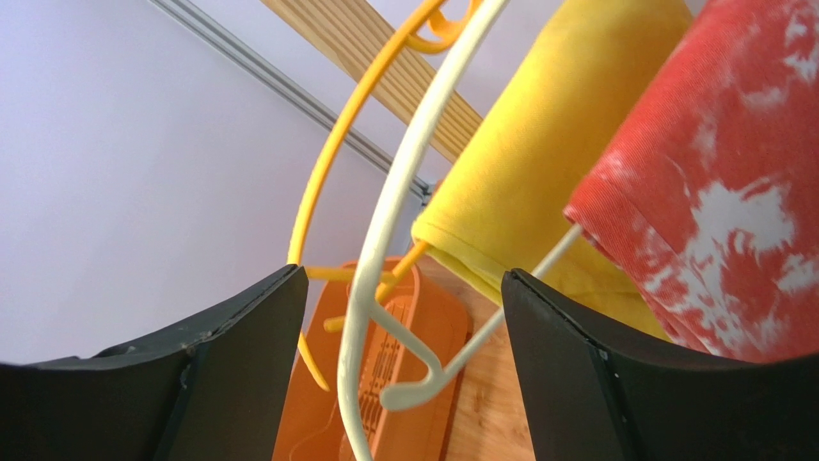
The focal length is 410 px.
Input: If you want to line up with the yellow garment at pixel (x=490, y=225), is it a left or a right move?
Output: right
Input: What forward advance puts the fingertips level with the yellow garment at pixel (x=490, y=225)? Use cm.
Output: about 7.9 cm
